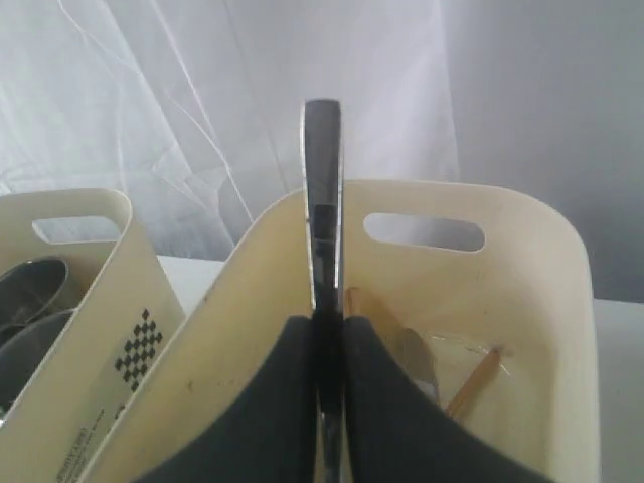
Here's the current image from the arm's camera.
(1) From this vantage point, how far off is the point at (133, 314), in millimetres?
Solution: ~322 millimeters
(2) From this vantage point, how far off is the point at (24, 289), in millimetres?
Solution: ~397 millimeters
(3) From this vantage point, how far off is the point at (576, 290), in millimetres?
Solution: ~228 millimeters
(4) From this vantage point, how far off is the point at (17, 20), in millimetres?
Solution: ~438 millimeters
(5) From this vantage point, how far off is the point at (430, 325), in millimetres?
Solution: ~367 millimeters
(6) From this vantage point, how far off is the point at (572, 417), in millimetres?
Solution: ~206 millimeters
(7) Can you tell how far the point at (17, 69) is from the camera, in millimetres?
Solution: ~482 millimeters
